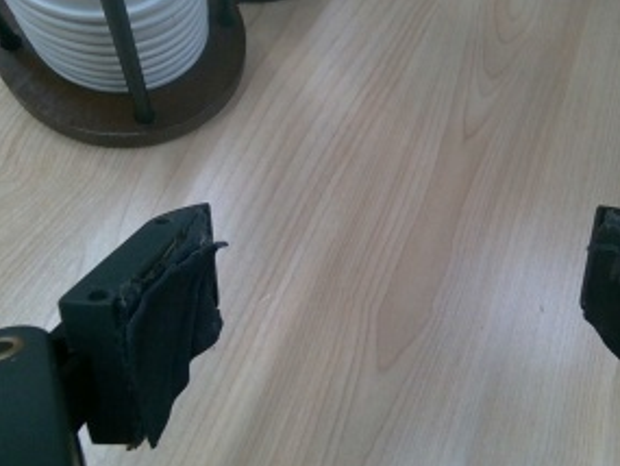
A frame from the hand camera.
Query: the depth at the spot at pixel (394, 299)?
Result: 21.0 cm
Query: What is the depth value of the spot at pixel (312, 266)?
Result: 20.9 cm
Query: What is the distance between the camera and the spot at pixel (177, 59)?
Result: 20.6 cm
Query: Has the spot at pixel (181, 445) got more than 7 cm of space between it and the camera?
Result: yes
